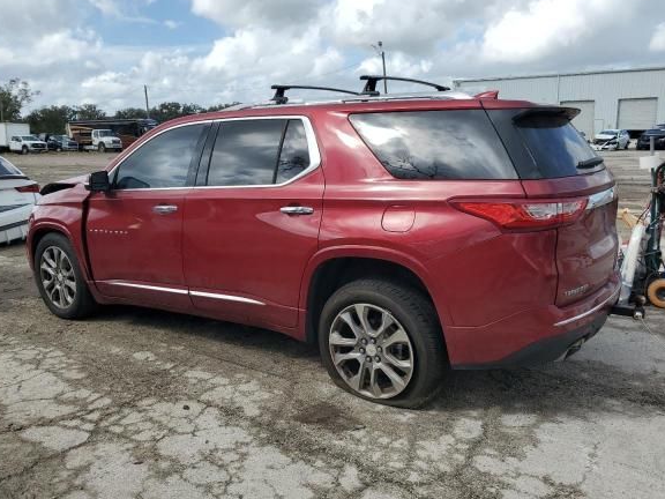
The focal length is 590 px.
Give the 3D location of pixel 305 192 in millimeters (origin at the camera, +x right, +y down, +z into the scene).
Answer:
(-163, -343, 3557)

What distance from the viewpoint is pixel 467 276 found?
301 centimetres

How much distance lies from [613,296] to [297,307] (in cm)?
190

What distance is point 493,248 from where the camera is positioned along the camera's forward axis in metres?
2.93

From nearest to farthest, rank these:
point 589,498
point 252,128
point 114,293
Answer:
point 589,498 → point 252,128 → point 114,293

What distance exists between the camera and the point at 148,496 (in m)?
2.67

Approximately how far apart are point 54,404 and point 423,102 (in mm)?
2792

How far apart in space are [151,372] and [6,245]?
254 inches

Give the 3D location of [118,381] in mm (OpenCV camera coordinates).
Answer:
(-1396, 861, 3893)

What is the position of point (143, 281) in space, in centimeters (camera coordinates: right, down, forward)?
(-143, 24, 451)

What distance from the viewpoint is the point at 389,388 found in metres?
3.48

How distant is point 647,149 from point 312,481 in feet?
130

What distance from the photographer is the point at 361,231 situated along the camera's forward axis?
328 cm

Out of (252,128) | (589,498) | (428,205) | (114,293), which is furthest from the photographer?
(114,293)

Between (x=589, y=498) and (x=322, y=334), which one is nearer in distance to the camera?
(x=589, y=498)

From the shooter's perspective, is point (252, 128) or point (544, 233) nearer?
point (544, 233)

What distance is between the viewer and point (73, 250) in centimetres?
496

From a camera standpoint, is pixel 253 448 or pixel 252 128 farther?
pixel 252 128

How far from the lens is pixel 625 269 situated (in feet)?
16.7

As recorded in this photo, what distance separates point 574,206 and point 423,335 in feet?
3.38

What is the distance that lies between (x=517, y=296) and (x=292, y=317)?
1.41 m

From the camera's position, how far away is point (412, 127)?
10.8ft

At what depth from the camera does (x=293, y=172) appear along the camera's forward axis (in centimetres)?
368
